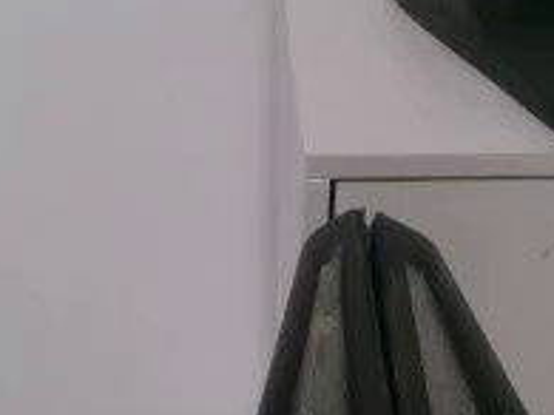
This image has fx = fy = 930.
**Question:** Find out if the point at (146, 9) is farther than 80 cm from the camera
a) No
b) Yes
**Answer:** a) No

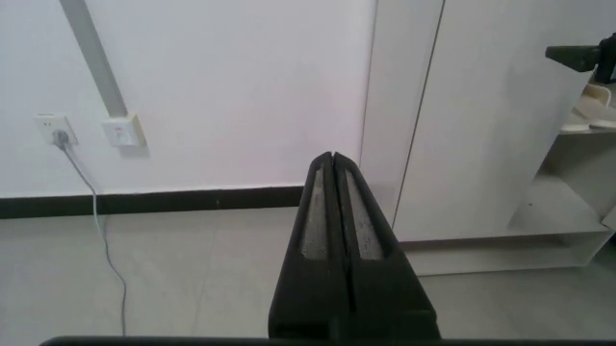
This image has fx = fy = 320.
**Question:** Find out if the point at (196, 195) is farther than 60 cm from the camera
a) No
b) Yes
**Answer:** b) Yes

